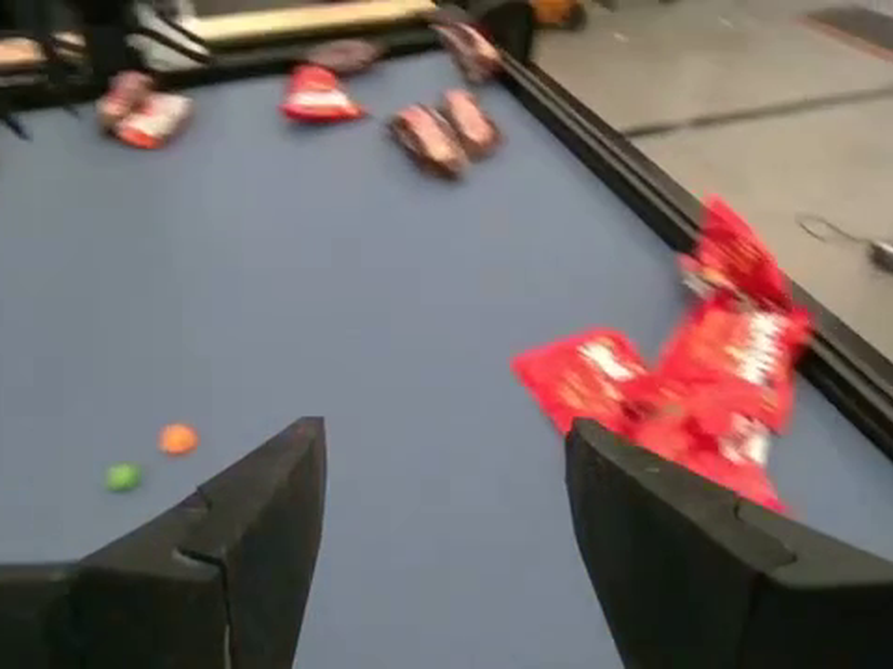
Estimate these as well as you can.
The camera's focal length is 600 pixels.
The side offset from the fingertips to the red packets at pixel [689, 402] works out to 13.6 cm to the right.
Ignoring sideways offset, the red packets at pixel [689, 402] are ahead of the fingertips along the tool axis by 17.2 cm.
